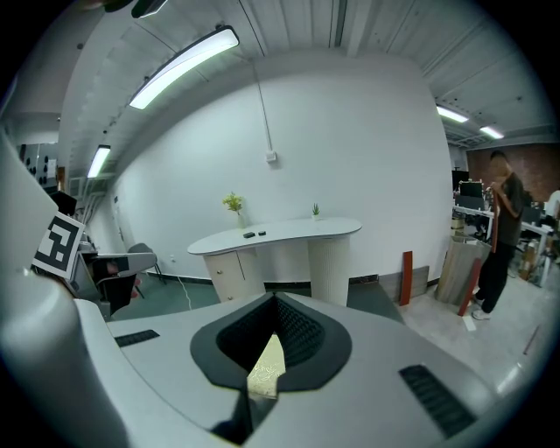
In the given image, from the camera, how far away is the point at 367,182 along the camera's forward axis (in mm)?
1009

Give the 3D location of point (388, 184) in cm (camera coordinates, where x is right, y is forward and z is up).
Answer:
(101.8, 97.2, 40.0)

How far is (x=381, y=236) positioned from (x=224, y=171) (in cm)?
167.8

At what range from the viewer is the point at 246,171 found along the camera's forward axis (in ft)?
3.879

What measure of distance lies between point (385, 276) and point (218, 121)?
2438 mm

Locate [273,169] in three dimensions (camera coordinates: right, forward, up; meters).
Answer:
(-0.036, 1.137, 0.529)

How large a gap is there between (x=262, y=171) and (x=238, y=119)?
2.022ft

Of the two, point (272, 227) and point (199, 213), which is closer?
point (272, 227)

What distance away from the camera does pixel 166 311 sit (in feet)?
3.698

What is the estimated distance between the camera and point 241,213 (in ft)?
3.925

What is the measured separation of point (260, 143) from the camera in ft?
3.608

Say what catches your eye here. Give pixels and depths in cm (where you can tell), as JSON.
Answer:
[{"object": "table", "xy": [275, 235], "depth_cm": 80.1}, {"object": "person", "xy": [502, 227]}]

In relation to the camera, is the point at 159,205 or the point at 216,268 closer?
the point at 216,268

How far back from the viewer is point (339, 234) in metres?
0.653

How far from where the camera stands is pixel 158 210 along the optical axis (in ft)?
5.005

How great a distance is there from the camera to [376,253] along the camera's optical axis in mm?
1129

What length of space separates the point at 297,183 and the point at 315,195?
7.71 inches
